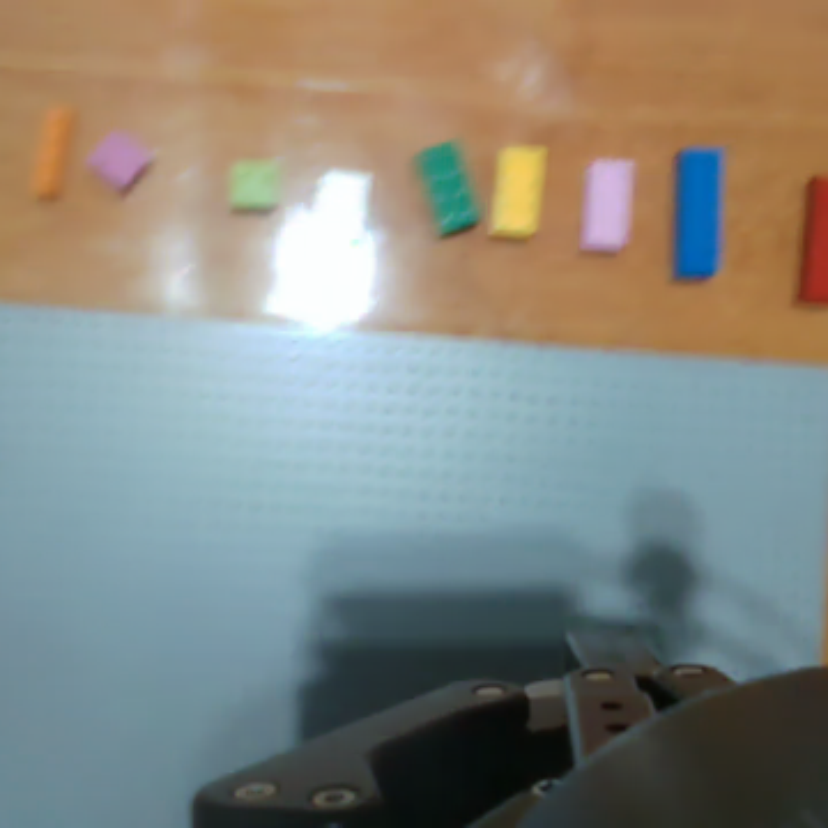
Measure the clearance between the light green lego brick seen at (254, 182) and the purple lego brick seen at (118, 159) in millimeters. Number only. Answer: 30
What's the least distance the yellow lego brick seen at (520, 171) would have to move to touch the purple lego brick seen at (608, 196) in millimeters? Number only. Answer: 16
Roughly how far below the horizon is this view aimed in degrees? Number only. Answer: 85
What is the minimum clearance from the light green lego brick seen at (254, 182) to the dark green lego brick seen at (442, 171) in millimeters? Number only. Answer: 52
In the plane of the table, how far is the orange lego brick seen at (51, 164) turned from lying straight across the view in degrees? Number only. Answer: 83
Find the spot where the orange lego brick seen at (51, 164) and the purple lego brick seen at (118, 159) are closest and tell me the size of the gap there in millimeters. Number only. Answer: 10
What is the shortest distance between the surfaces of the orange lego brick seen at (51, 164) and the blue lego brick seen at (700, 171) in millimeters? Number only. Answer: 230
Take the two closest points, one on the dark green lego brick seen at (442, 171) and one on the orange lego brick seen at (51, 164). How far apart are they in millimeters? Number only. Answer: 128
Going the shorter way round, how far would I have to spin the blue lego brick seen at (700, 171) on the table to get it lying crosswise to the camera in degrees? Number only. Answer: 87
